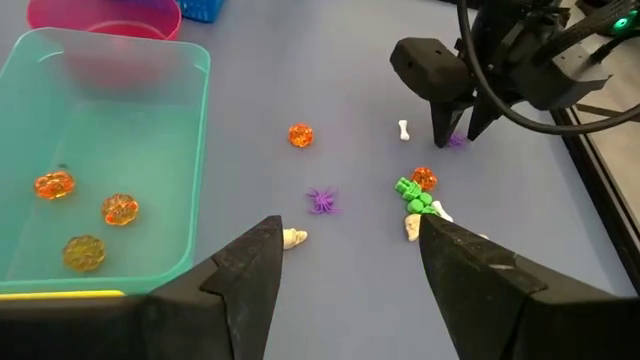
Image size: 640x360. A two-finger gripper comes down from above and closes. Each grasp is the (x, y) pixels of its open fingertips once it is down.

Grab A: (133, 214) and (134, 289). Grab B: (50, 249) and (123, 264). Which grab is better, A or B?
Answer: B

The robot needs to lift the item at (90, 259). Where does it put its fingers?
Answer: [[60, 247], [115, 264]]

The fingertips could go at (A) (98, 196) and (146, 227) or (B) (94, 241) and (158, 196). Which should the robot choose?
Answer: A

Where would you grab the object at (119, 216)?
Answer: [[119, 235], [123, 191]]

